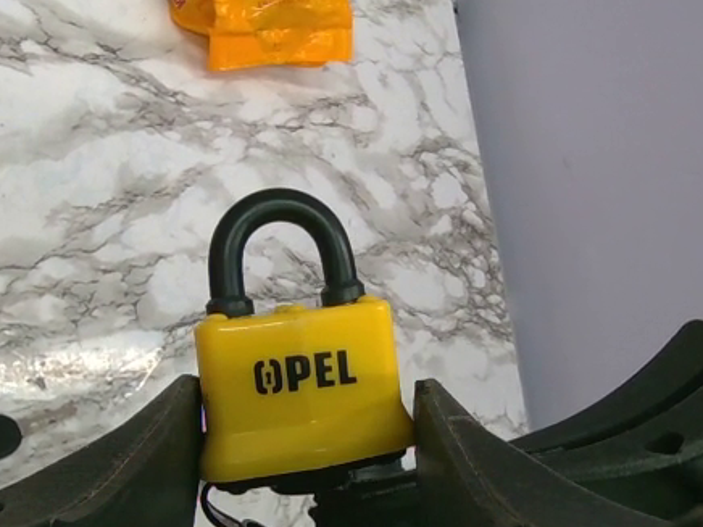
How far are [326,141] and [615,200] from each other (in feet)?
1.048

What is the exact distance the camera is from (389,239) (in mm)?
604

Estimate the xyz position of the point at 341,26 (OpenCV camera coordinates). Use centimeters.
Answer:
(-0.9, -19.3, 53.4)

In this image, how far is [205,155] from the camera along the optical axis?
0.488 meters

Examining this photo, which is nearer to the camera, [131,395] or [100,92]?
[131,395]

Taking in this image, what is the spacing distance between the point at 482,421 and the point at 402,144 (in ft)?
0.959

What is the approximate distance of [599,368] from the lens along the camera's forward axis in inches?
26.81

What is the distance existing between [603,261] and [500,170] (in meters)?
0.173

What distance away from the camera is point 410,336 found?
1.939 feet

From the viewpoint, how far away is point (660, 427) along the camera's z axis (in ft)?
0.491

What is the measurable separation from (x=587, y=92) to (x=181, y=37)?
439 millimetres

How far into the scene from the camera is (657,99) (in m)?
0.651

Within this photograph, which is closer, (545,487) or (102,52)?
(545,487)

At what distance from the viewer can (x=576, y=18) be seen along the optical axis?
0.718 metres

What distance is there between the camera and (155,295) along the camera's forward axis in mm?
431

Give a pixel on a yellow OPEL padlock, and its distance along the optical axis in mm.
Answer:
(299, 387), 134 mm

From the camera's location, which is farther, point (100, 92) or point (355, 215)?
point (355, 215)

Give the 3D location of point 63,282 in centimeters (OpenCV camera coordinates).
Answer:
(-18.1, 1.2, 39.2)
